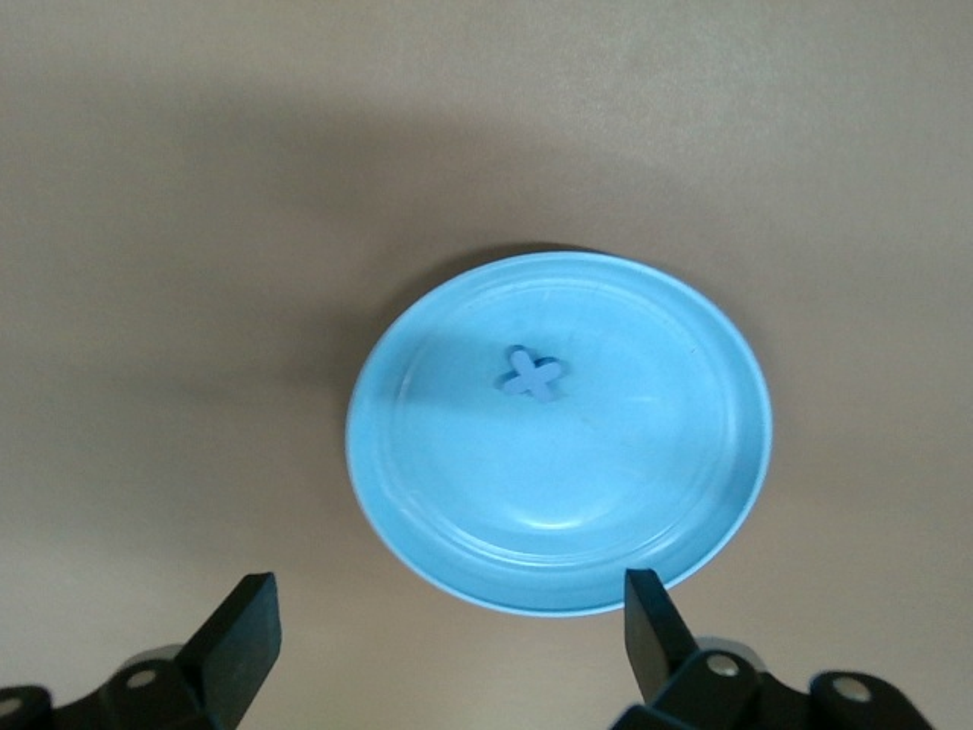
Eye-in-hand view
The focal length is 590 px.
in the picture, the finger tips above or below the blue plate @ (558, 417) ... below
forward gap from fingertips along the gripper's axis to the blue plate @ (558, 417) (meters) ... 0.13
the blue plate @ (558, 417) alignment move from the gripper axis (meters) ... 0.05 to the right; 0.02 up
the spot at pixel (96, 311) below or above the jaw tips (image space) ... above
